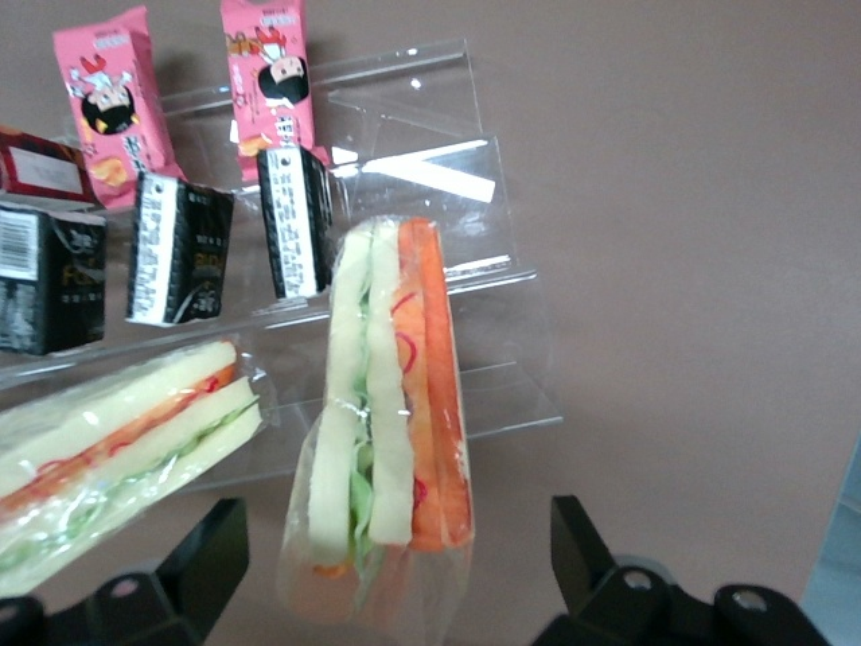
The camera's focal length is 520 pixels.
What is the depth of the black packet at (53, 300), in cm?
26.8
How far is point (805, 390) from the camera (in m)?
0.409
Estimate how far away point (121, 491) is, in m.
0.206
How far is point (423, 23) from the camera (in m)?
0.384
